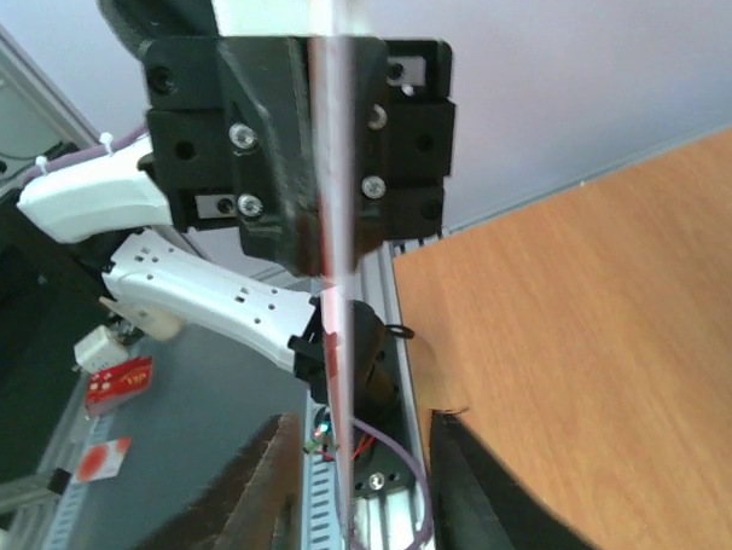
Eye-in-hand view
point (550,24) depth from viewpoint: 0.56 m
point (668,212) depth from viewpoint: 0.53 m
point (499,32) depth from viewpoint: 0.56 m
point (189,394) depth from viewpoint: 0.67 m
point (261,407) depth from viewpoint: 0.59 m
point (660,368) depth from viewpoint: 0.42 m
